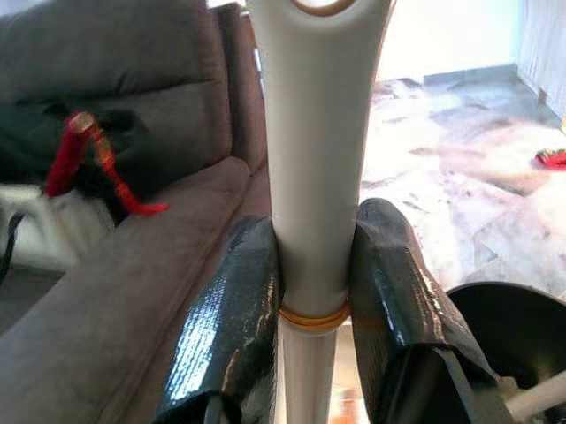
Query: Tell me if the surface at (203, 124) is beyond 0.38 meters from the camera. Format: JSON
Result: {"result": true}
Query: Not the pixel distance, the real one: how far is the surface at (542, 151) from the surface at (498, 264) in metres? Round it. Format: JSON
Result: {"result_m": 0.71}
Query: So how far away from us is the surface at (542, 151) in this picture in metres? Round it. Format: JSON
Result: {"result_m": 1.44}
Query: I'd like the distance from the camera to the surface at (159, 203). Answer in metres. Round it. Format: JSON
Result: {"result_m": 0.68}
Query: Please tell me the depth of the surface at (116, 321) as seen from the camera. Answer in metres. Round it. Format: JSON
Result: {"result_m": 0.45}
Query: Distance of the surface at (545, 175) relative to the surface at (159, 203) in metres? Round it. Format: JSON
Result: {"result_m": 1.39}
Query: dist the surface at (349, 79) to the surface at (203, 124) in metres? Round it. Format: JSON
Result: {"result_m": 0.78}
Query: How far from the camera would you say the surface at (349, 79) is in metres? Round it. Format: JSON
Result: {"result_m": 0.06}
